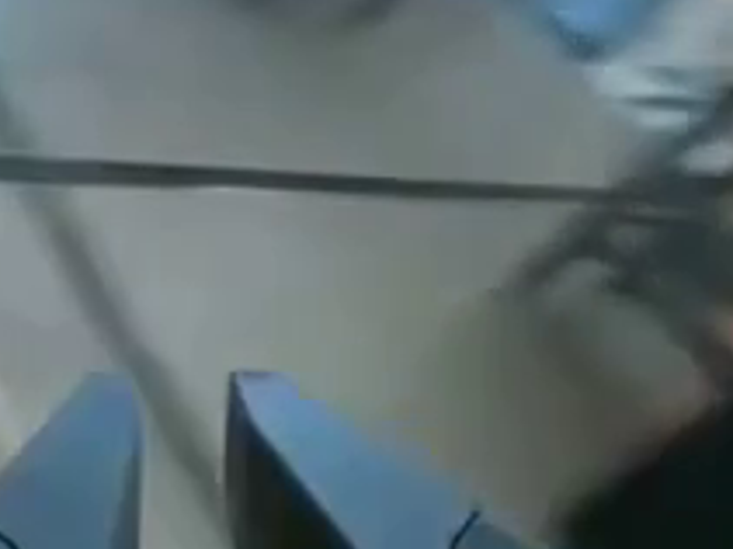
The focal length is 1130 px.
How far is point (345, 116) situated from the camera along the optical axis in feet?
10.605

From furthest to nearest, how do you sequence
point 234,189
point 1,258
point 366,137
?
point 366,137, point 234,189, point 1,258

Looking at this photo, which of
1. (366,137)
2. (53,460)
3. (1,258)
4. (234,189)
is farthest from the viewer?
(366,137)

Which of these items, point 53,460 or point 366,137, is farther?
point 366,137

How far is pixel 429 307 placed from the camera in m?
2.788

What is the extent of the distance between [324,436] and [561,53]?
5178 mm

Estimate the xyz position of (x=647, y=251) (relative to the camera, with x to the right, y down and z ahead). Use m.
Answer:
(0.677, -0.061, 3.078)

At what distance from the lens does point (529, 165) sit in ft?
12.850

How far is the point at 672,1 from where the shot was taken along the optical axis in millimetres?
5195

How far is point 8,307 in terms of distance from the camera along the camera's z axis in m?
1.812

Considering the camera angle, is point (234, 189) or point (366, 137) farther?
point (366, 137)

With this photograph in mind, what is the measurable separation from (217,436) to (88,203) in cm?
53.6

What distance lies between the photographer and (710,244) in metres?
2.855

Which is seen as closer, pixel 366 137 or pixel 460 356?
pixel 460 356

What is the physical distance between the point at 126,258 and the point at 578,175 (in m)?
2.371

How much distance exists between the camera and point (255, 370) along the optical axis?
7.124 ft

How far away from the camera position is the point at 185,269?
2.236m

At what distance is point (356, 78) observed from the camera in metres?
3.468

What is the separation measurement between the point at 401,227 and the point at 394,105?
64.6cm

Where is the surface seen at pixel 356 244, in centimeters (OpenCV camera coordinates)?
(-3.8, -7.2, 276.9)

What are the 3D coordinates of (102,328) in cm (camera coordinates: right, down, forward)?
(-46.2, 9.5, 194.0)

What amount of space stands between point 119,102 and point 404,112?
1.245 m

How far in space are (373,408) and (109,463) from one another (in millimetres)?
2277
